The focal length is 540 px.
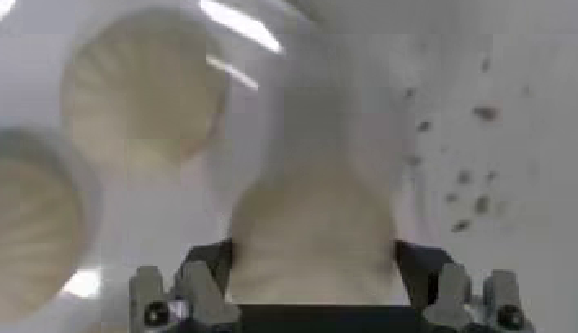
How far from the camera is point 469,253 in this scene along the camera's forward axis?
32.2 centimetres

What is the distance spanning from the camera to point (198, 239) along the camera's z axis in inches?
11.66

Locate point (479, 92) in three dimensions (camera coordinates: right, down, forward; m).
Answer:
(0.114, -0.045, 0.321)

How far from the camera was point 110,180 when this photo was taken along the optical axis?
0.288 m

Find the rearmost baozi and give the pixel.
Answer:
(311, 234)

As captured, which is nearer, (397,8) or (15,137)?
(15,137)

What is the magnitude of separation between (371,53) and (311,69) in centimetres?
4.0

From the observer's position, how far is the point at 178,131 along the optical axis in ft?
0.953

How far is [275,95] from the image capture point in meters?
0.298

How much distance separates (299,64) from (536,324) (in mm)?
209

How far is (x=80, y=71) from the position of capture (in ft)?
0.919

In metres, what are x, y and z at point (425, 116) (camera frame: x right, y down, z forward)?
(0.080, -0.029, 0.317)

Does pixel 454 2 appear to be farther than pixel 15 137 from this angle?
Yes

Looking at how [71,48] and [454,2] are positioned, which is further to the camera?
[454,2]

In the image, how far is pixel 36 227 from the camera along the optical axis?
277mm

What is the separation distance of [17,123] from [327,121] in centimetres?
16.4

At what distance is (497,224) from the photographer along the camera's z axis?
0.324 metres

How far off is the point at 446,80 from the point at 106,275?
220 millimetres
